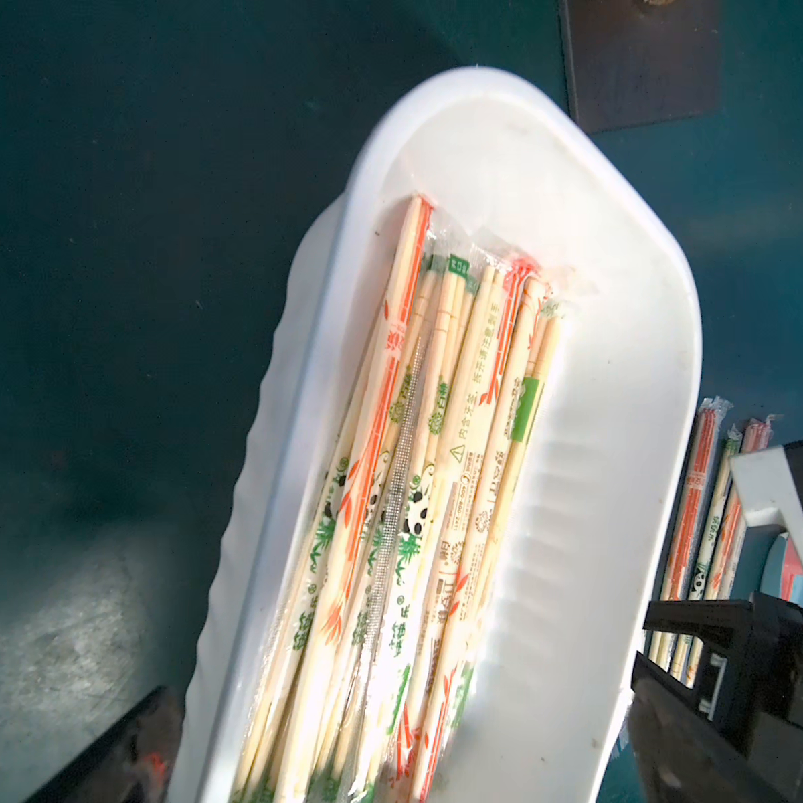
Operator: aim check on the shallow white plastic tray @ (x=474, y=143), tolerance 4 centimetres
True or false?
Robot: False
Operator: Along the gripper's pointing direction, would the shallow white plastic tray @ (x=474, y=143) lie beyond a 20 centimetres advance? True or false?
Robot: False
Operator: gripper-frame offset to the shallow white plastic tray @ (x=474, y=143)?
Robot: Right by 1.8 centimetres, then up by 9.6 centimetres, then forward by 7.6 centimetres
